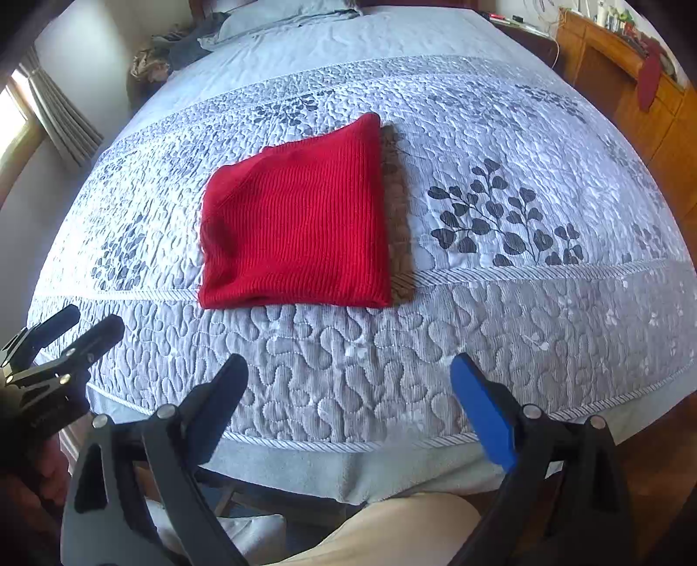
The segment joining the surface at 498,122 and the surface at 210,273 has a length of 52.4 cm.
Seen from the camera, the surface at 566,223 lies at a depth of 27.3 cm.
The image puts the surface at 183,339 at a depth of 30.4 cm.
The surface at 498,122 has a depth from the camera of 36.3 cm.
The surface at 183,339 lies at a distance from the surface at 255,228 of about 17.8 cm.
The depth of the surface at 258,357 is 28.3 cm.
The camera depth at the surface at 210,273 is 29.4 cm.
